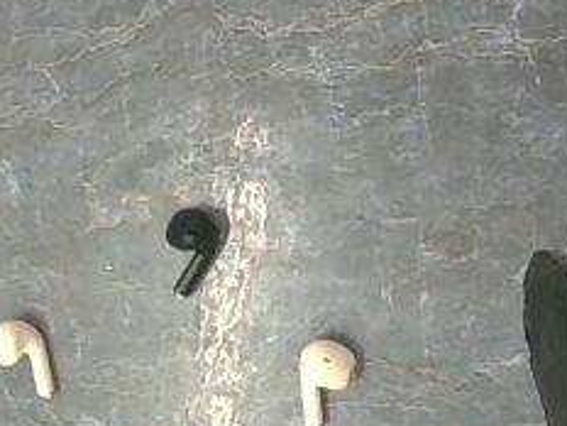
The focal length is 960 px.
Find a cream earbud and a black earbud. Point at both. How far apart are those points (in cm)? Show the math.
Cream earbud: pixel (326, 358), depth ~ 31.3 cm
Black earbud: pixel (201, 231), depth ~ 32.9 cm
Gap across the image ~ 5.8 cm
Depth gap = 32.9 - 31.3 = 1.6 cm
Total distance = sqrt(gap across the image**2 + depth gap**2) = sqrt(5.8**2 + 1.6**2) = 6.0 cm
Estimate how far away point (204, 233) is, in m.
0.328
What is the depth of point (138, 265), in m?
0.345
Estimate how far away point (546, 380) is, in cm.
13.9
